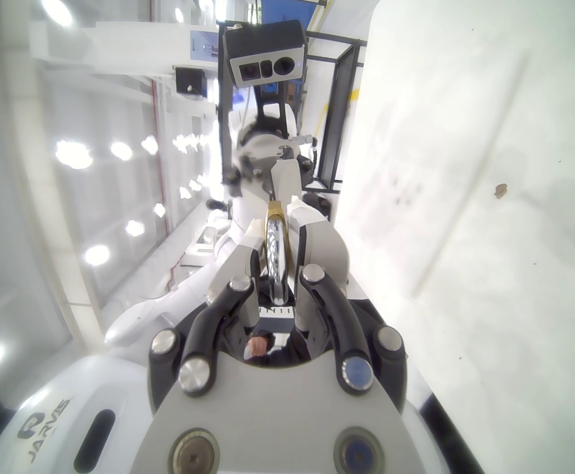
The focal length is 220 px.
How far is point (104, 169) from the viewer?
3.47 m

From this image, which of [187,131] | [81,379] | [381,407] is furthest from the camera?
[187,131]

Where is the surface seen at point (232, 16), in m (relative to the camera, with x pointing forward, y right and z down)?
(4.165, -1.134, -4.338)

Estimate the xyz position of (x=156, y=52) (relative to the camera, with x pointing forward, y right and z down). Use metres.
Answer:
(3.199, -2.087, -2.775)

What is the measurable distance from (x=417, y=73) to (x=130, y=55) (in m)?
4.52

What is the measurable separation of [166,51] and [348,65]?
3632 mm

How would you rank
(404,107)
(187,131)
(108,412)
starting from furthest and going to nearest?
(187,131) → (404,107) → (108,412)

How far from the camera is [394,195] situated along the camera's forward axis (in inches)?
14.32

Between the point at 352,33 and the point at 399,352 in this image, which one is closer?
the point at 399,352

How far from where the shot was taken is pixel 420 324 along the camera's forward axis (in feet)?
0.94

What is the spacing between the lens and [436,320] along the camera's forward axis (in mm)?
261

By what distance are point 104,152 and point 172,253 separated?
2.65m

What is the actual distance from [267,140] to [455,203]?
22.6cm

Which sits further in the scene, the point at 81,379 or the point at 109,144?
the point at 109,144

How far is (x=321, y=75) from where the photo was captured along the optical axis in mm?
3605

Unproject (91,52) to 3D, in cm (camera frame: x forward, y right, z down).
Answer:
(279.1, -284.0, -254.5)

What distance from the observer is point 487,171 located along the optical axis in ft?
0.69

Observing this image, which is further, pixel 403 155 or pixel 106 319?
pixel 106 319

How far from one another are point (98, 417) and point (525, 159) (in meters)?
0.53

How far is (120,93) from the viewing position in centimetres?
359.9

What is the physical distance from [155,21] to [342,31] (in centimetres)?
330.5

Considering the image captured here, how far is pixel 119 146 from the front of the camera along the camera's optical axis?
12.243ft

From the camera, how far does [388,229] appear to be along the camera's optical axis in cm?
37.5
